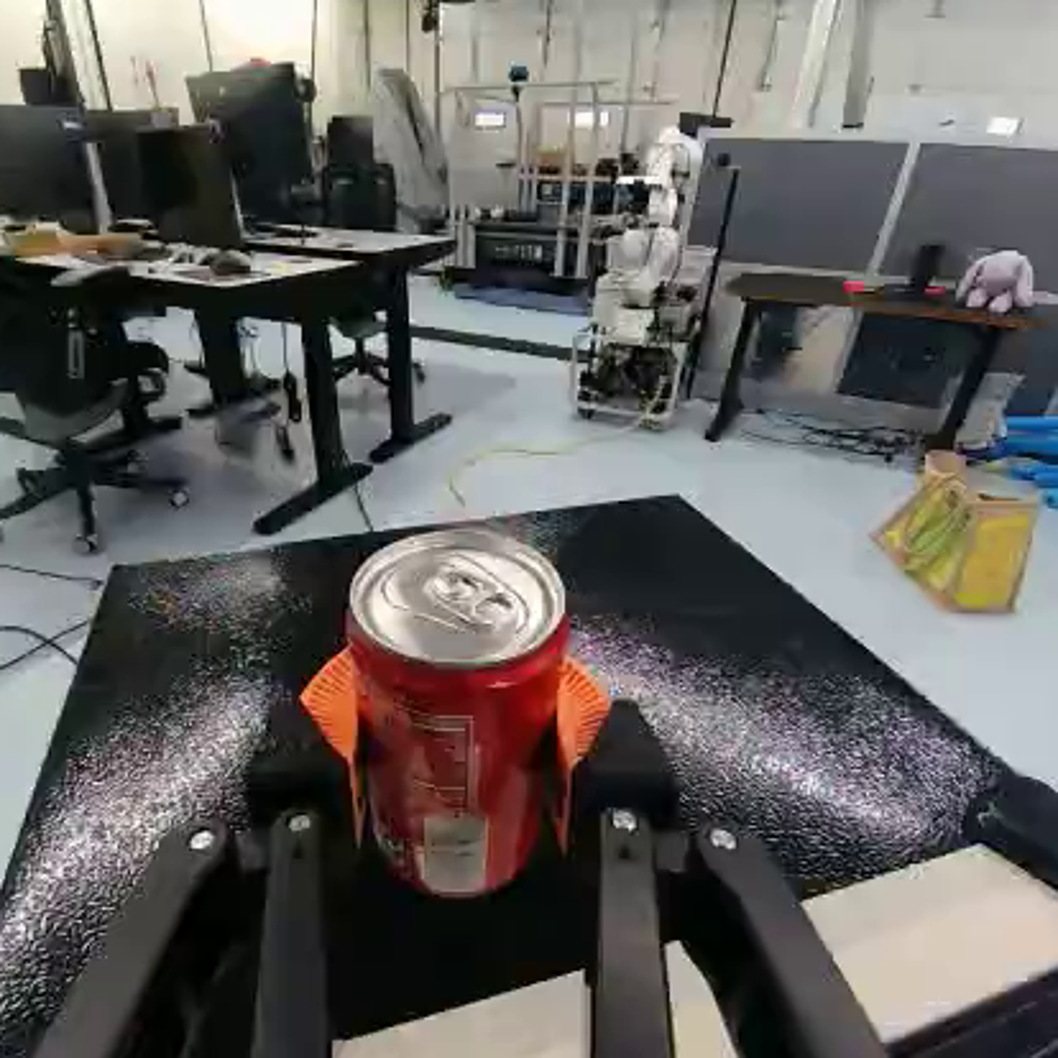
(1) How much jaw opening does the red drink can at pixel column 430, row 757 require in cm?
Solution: around 5 centimetres
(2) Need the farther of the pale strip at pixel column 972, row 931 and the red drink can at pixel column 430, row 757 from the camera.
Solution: the pale strip
